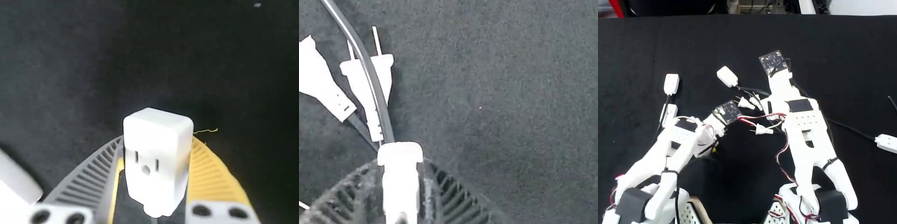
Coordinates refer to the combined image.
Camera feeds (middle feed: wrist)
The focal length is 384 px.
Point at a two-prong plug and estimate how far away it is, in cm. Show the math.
Location: (399, 196)
Endpoints: (383, 188), (419, 188)
Apparent size = 419 - 383 = 36 px
True size ≈ 1.1 cm
Depth = focal length * true size / apparent size = 384 * 1.1 / 36 = 11.7 cm
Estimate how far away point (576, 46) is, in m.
0.196
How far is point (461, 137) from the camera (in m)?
0.187
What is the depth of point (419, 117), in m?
0.186
